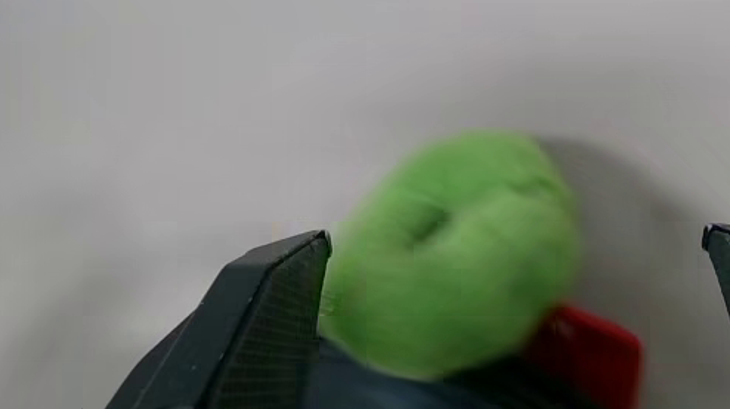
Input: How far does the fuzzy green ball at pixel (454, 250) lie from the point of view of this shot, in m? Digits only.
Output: 0.105
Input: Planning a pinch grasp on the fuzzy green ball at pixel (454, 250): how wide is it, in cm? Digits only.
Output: 5.6
